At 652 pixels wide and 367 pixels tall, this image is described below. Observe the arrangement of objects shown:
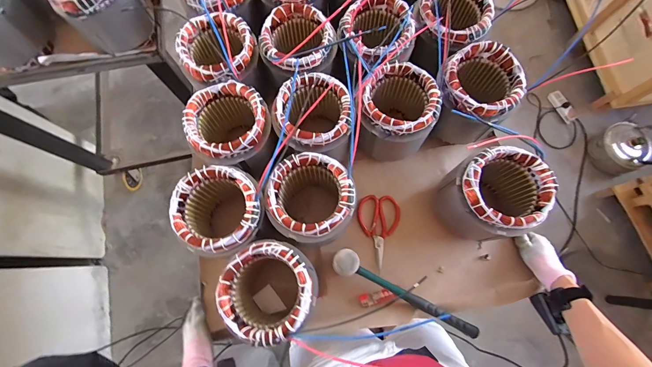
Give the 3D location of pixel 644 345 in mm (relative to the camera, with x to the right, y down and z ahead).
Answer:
(1280, 651, 1206)

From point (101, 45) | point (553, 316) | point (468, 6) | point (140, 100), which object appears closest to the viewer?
point (553, 316)

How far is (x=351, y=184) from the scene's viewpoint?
494 millimetres

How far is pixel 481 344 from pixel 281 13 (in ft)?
4.563

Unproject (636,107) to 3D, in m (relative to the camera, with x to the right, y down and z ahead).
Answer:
(1.642, -0.401, 1.584)

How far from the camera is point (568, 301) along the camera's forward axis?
491mm

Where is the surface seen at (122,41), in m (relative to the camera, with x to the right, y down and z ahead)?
(-0.461, -0.322, 0.679)

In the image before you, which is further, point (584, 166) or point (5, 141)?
point (584, 166)

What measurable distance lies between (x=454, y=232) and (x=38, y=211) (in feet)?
4.443

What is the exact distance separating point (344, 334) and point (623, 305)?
52.75 inches

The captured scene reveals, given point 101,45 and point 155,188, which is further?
point 155,188

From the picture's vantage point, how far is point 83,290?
45.92 inches

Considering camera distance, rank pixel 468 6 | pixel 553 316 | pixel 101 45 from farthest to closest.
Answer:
pixel 101 45 > pixel 468 6 > pixel 553 316

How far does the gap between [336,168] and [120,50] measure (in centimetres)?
59.5

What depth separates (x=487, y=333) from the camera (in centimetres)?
123.6

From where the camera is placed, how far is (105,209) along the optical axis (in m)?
1.386

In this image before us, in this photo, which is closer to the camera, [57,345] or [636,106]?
[57,345]

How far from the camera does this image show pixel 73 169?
125.3 cm

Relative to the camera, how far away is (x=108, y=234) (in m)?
1.363

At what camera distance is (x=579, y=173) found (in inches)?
56.51

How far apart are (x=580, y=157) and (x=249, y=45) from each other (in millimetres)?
1628

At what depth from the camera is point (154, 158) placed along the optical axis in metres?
1.407

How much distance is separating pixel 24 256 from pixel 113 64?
30.23 inches
